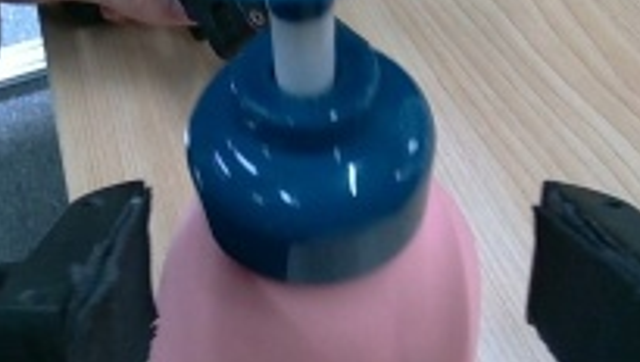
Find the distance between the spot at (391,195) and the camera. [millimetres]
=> It's about 83 mm away.
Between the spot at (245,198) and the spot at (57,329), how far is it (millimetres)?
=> Just about 27 mm.
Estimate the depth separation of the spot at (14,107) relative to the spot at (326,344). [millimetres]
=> Roughly 1100 mm farther from the camera.
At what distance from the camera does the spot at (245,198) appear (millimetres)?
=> The spot at (245,198) sits about 83 mm away.
